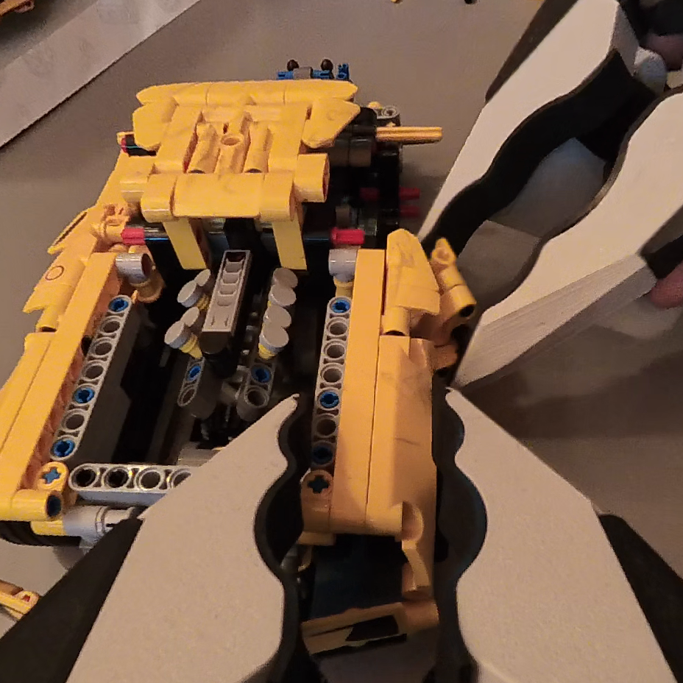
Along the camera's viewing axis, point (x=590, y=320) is 160 millimeters out.
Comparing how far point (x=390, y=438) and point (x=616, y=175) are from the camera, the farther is point (x=616, y=175).
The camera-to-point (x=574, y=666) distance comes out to 63 millimeters.
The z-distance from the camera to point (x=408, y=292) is 164 millimeters.
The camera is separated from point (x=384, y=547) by 137 millimeters.
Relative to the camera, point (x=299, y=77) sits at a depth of 270 millimeters.
